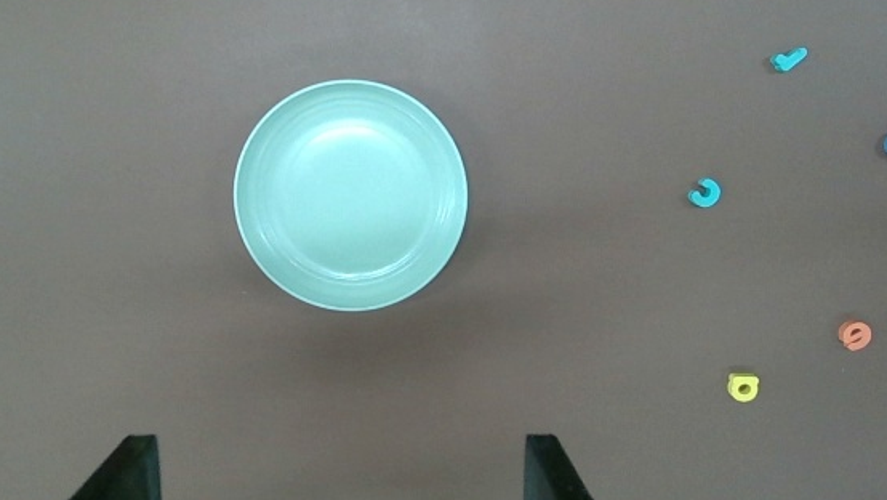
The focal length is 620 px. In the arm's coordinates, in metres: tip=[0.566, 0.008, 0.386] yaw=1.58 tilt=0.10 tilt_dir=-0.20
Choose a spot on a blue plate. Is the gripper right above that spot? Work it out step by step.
Blue plate: at (351, 178)
Spot straight below the gripper: (380, 203)
Gap right in the image ≈ -0.025 m
Gap up in the image ≈ 0.022 m
Image right, in the arm's axes = (cos(yaw), sin(yaw)) = (cos(1.58), sin(1.58)) = (-0.009, 1.000)
Image up, in the arm's axes = (-sin(yaw), cos(yaw)) = (-1.000, -0.009)
Move = gap right × image right + gap up × image up = -0.025 × (-0.009, 1.000) + 0.022 × (-1.000, -0.009) = (-0.022, -0.025) m
Goal = tip + move = (0.566, 0.008) + (-0.022, -0.025) = (0.544, -0.017) m
Length of the move = √((-0.022)² + (-0.025)²) = 0.033 m
Lined up (within 0.02 m)? 0.033 ≥ 0.02, so no
